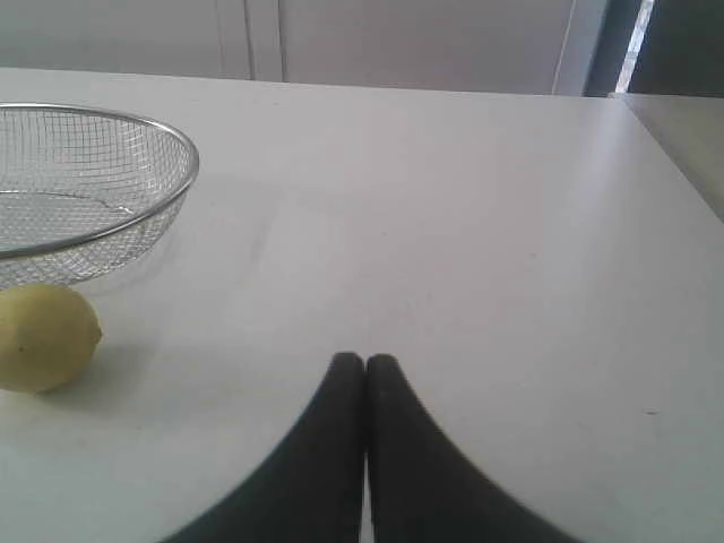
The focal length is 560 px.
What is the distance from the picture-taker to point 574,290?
399 millimetres

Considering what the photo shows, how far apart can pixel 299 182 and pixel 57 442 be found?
293 mm

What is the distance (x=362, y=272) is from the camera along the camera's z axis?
40.9cm

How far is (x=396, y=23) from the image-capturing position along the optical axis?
1041mm

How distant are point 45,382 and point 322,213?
0.243 metres

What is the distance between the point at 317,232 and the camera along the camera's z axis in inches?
17.66

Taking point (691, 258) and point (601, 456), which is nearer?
point (601, 456)

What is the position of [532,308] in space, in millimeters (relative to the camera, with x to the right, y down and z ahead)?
(117, 42, 382)

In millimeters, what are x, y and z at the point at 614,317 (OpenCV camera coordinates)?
(171, 47, 377)

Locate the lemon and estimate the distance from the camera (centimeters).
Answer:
(43, 336), 28.6 centimeters

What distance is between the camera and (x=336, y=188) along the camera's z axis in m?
0.506

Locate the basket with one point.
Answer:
(170, 187)

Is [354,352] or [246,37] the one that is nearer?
[354,352]

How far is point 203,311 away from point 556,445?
0.749 feet

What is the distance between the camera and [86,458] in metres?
0.281

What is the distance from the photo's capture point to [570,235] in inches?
17.92

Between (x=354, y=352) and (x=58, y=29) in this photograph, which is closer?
(x=354, y=352)

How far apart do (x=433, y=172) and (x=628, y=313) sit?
8.86 inches

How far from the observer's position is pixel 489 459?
0.286m
